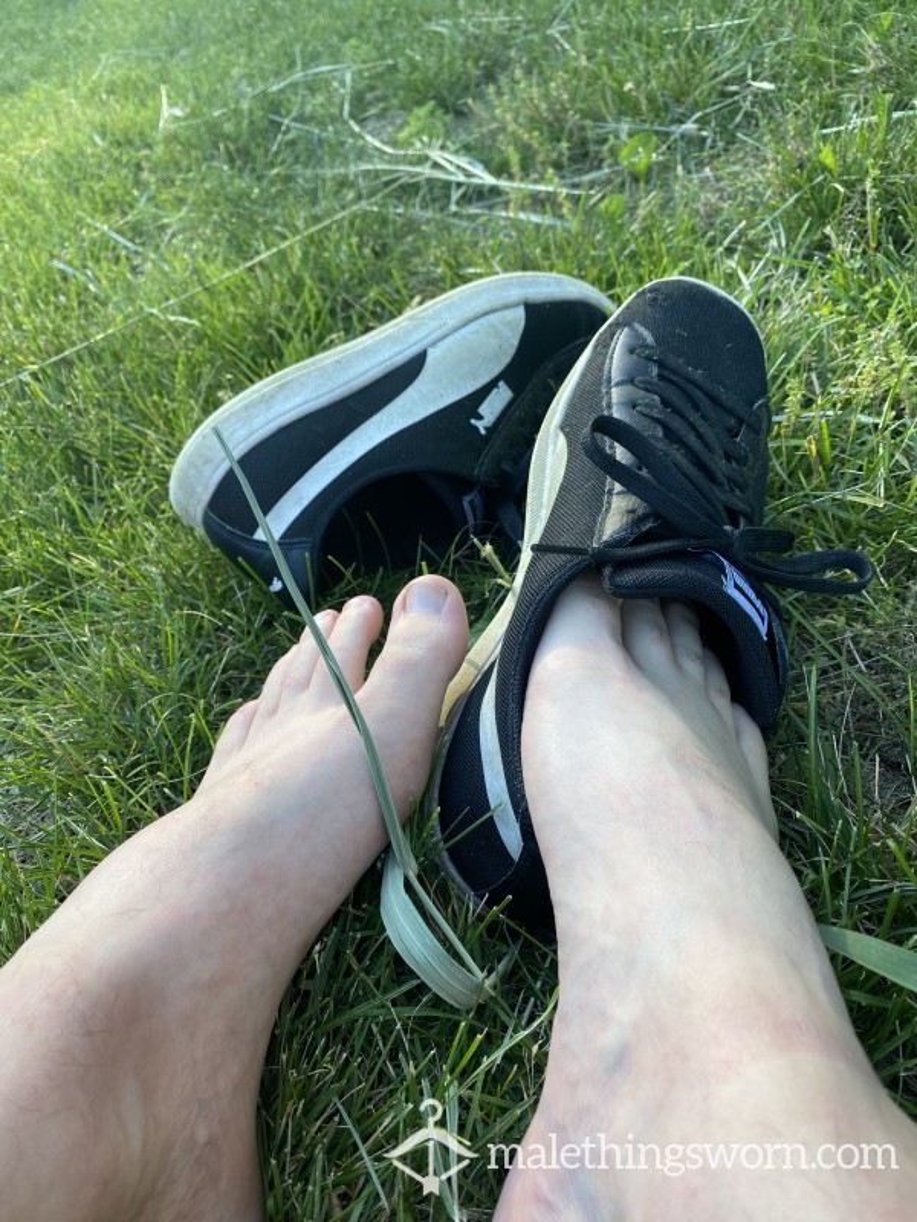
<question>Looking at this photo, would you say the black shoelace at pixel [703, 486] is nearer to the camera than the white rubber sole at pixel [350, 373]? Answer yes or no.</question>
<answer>yes</answer>
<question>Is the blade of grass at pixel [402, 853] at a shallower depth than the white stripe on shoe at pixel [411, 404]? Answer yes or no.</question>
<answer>yes</answer>
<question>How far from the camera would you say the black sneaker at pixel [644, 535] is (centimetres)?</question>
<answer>roughly 50.8 centimetres</answer>
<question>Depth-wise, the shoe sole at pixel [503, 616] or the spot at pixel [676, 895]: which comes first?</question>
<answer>the spot at pixel [676, 895]</answer>
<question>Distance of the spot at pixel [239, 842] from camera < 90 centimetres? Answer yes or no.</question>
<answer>yes</answer>
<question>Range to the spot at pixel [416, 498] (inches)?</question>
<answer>roughly 24.0 inches</answer>
